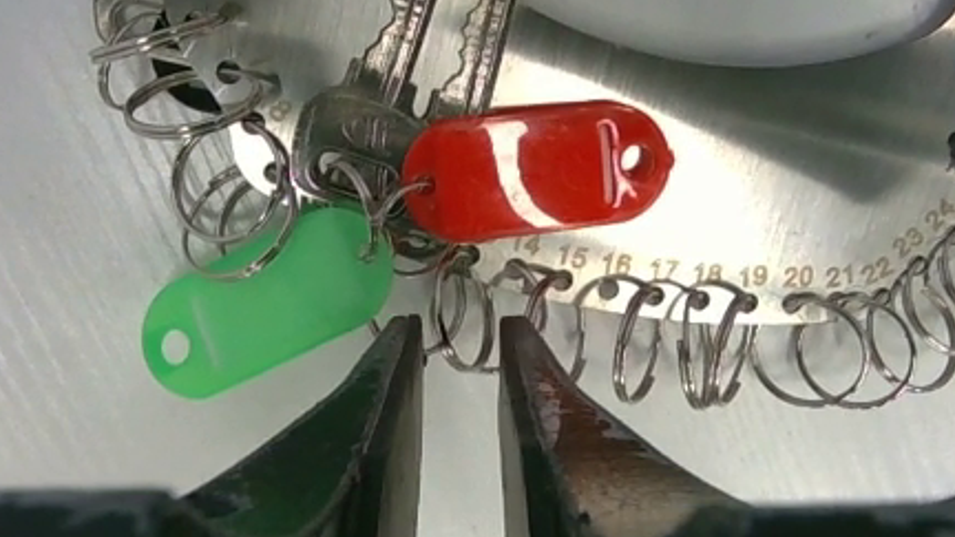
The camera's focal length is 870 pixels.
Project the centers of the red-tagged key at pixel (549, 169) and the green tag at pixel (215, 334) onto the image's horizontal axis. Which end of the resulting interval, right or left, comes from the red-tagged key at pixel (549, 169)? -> Right
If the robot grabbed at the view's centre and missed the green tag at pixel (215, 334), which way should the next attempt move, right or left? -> Left
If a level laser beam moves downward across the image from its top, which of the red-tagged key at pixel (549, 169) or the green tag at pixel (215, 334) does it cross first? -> The red-tagged key
